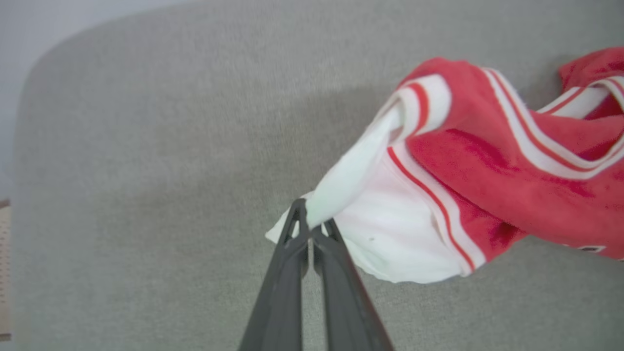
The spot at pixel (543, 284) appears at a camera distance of 0.205 m.
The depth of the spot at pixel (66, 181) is 0.230 m.
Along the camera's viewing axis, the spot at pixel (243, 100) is 0.243 m out.
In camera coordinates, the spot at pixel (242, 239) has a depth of 0.210 m.
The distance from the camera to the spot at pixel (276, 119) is 0.240 m.
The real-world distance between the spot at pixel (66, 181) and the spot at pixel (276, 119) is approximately 0.219 m.
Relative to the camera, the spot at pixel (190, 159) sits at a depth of 0.231 m.
